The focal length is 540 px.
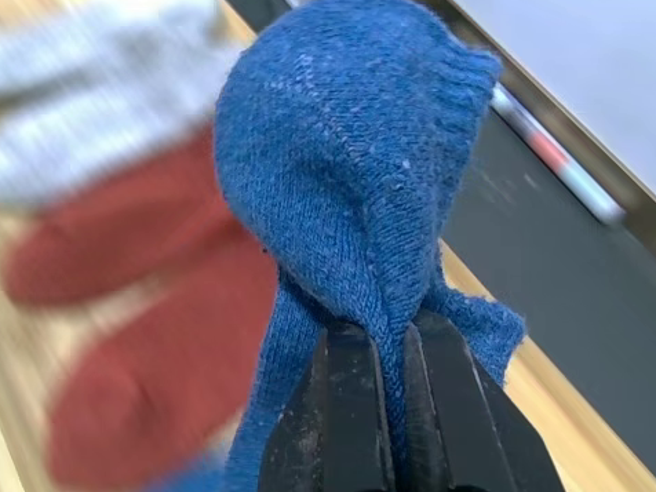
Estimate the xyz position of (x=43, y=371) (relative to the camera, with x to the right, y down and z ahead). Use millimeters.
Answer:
(-149, 66, 279)

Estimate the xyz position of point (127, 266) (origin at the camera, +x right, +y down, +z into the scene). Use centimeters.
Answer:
(-11.2, 1.2, 30.1)

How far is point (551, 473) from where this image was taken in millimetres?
62

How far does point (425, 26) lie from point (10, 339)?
279 millimetres

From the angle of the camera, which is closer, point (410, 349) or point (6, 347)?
point (410, 349)

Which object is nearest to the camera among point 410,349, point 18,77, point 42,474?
point 410,349

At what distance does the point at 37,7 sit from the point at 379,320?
1.430 feet

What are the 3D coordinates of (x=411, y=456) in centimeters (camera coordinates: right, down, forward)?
(1.1, 2.7, 6.8)

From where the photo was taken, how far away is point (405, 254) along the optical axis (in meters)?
0.09

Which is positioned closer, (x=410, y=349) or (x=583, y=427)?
(x=410, y=349)

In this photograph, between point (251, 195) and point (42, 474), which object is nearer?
point (251, 195)

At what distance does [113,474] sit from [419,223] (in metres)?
0.23

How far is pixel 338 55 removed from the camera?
3.78 inches

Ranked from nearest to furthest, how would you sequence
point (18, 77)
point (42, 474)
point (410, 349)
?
1. point (410, 349)
2. point (42, 474)
3. point (18, 77)

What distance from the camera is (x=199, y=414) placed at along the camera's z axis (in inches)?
10.35

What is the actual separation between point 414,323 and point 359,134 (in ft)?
0.11

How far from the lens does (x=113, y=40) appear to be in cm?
36.9

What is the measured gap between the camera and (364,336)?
8.4 centimetres

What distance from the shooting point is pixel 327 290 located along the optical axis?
0.301 feet

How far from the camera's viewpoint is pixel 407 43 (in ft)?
0.33

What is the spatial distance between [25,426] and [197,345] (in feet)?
0.30

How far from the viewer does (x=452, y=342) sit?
81mm

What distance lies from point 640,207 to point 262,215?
1171mm
